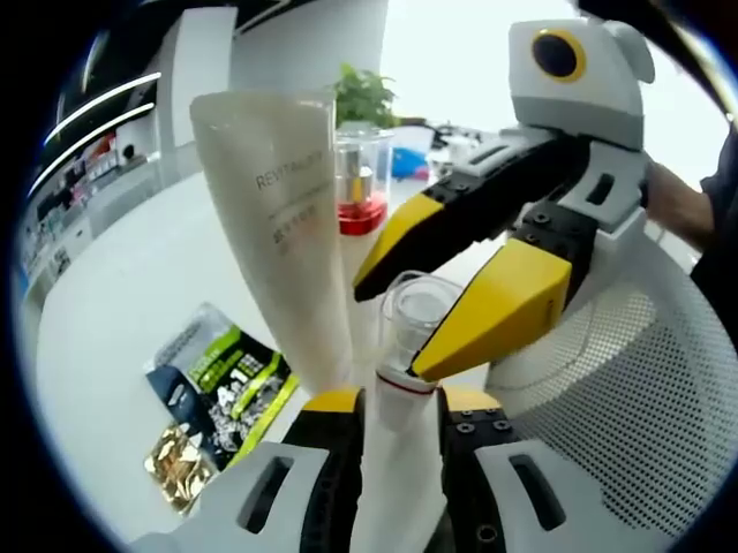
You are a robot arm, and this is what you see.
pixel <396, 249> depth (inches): 3.6
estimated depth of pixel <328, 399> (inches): 3.6
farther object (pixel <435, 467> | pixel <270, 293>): pixel <435, 467>
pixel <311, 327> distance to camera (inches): 3.8
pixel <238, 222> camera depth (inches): 2.2
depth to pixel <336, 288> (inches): 4.2
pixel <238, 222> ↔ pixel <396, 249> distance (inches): 2.2
